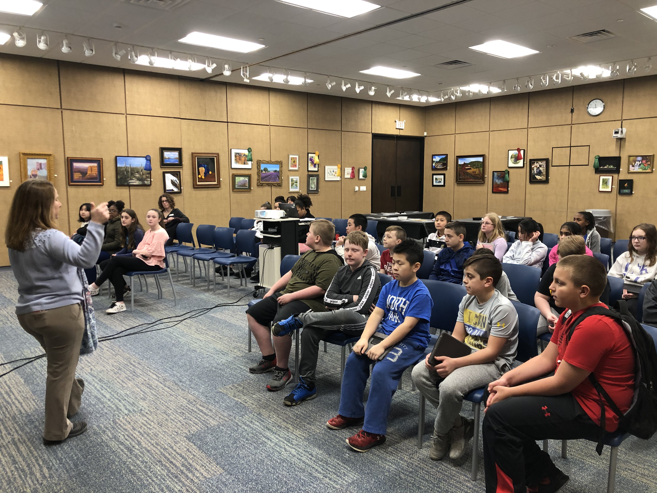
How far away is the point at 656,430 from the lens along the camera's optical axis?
200 centimetres

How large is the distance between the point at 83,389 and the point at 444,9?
20.1 ft

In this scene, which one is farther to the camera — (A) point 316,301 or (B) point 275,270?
(B) point 275,270

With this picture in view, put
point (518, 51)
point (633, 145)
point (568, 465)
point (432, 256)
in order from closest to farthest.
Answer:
point (568, 465), point (432, 256), point (518, 51), point (633, 145)

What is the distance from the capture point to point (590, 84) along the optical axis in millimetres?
11086

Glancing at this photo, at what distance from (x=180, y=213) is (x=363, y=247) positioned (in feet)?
20.4

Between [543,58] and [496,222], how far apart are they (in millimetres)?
5293

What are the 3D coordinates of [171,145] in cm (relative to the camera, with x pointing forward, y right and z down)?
(1012, -330, -213)

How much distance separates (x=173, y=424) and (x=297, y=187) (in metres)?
9.34

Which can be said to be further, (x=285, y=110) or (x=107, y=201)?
(x=285, y=110)

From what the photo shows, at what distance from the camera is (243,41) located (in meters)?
7.94

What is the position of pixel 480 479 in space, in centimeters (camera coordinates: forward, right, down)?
(250, 79, 121)

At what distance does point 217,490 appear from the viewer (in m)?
2.43

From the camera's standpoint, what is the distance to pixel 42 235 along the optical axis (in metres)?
2.67

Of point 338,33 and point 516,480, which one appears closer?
point 516,480

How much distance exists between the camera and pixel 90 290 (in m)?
3.62

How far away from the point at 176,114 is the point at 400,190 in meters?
6.85

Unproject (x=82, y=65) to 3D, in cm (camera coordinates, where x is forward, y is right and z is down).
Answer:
(895, -458, -336)

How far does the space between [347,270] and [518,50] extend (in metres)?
6.98

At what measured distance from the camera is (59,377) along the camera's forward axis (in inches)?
111

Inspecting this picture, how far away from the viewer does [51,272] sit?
271cm

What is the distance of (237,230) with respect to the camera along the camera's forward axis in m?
8.31

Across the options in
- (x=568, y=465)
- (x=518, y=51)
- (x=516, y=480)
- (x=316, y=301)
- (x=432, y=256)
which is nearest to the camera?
(x=516, y=480)
